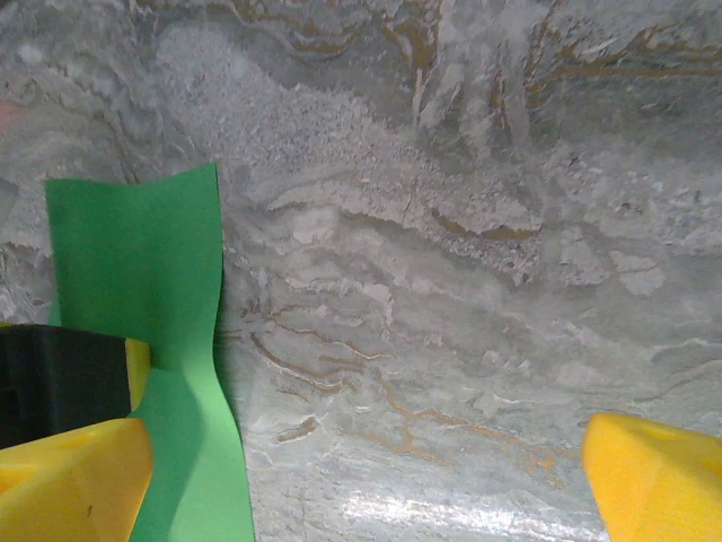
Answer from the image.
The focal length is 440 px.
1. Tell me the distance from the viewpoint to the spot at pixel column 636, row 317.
0.14 m.
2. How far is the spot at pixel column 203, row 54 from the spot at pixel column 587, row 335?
0.22 m.
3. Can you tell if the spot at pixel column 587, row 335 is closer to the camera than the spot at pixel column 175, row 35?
Yes.
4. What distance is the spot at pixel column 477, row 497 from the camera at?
0.16 m.
